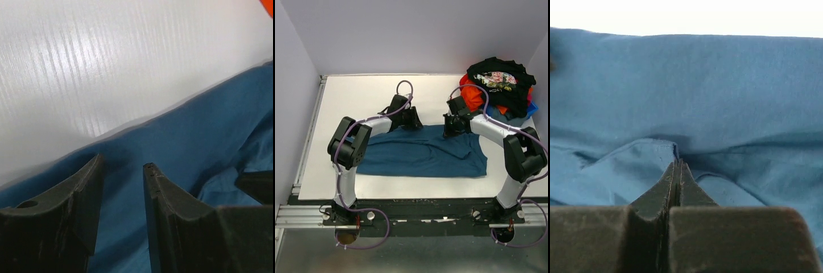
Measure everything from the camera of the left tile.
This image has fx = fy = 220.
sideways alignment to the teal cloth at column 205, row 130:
7.3 cm to the right.
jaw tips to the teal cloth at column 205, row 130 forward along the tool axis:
5.6 cm.
